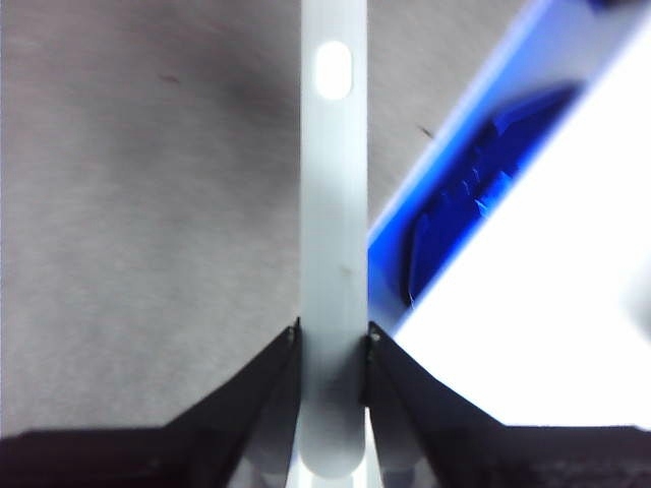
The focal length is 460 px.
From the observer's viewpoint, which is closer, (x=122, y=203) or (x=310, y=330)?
(x=310, y=330)

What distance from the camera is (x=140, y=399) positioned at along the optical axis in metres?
0.302

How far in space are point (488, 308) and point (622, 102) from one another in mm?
135

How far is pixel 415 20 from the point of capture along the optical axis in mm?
261

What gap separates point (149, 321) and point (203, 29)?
18.3 centimetres

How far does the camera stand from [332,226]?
114 millimetres

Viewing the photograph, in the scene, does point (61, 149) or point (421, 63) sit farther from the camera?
point (61, 149)

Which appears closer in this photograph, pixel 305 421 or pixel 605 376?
pixel 305 421

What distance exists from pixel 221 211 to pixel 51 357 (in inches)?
6.02

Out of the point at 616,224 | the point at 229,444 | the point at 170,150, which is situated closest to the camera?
the point at 229,444

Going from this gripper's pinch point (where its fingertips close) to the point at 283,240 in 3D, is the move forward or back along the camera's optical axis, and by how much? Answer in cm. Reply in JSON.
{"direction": "forward", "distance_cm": 15.0}

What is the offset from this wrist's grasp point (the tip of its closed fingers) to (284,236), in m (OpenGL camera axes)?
(-0.030, 0.032, -0.149)

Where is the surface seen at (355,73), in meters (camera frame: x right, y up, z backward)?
(0.006, 0.043, -0.116)

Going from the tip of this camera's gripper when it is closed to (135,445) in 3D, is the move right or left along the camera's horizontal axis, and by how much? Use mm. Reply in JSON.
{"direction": "left", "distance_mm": 23}

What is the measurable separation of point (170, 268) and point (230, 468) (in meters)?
0.239

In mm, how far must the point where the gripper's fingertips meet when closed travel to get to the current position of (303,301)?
21

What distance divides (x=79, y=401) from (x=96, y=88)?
0.666ft

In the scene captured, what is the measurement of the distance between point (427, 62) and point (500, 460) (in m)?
0.248

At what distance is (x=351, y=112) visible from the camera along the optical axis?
115mm

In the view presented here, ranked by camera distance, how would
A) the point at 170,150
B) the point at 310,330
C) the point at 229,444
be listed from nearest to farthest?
the point at 229,444 → the point at 310,330 → the point at 170,150

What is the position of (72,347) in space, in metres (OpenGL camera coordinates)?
(-0.171, -0.067, -0.305)

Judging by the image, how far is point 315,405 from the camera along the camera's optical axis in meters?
0.115

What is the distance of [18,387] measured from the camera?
0.313 meters

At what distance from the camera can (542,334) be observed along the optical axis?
0.264 metres

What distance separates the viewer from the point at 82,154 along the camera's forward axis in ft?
0.963

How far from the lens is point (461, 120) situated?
0.876 feet

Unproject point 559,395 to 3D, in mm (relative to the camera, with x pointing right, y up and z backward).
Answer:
(130, -87, -267)
